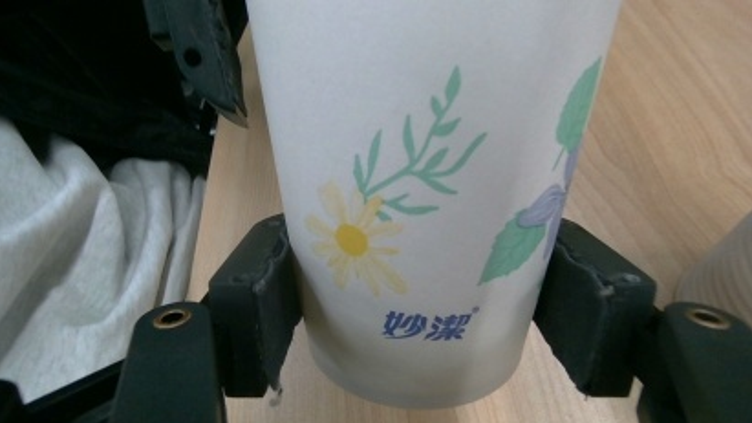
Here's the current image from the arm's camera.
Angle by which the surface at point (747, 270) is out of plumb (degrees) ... 0
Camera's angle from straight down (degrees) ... 36
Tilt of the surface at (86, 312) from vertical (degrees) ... 44
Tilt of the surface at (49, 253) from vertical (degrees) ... 6
